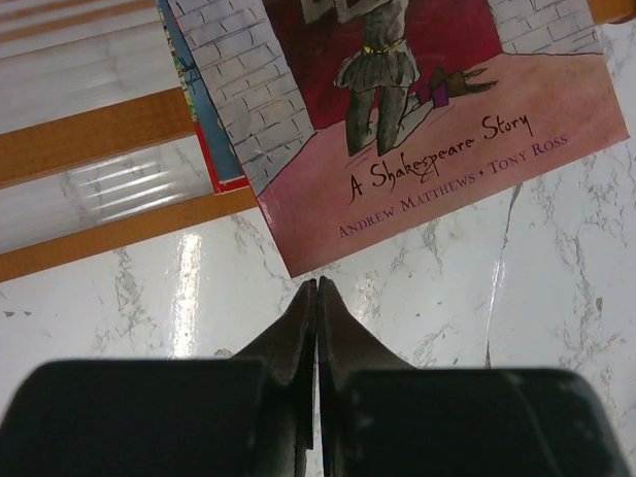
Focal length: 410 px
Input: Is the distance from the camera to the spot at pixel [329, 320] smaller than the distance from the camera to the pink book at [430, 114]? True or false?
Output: true
